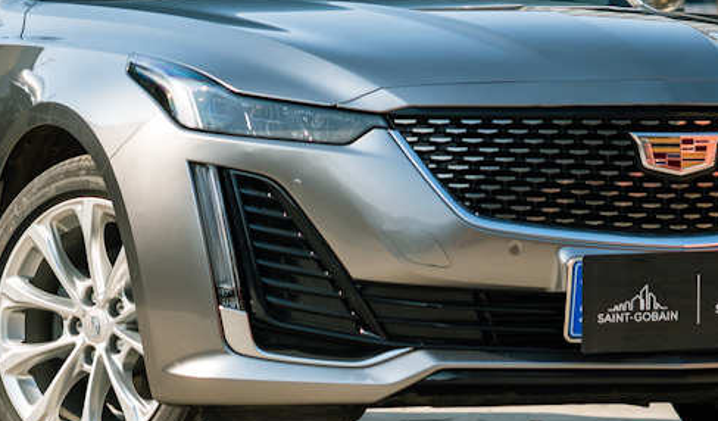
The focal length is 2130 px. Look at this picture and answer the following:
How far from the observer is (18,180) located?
4.86 meters

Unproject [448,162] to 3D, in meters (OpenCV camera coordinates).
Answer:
(0.18, -0.09, 4.23)

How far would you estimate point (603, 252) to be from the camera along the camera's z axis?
4259mm

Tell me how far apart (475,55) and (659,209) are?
1.60 feet

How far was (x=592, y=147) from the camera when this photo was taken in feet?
14.1

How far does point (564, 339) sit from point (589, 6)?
1115 millimetres

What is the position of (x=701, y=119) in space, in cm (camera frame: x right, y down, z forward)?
(70, -19, 440)

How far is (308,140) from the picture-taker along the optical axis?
166 inches

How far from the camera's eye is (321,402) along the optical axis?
4.24m

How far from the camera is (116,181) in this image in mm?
4374

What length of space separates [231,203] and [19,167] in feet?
2.69

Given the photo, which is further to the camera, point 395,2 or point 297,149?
point 395,2

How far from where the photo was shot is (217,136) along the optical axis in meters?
4.24

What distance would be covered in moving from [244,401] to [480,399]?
472 mm

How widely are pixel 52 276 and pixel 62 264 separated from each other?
11 cm

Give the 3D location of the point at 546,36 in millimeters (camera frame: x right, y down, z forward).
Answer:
(397, -370, 4520)

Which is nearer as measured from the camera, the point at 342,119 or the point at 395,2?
the point at 342,119

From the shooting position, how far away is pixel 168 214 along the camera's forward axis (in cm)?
427

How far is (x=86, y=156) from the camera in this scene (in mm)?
4563

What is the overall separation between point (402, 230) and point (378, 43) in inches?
17.2
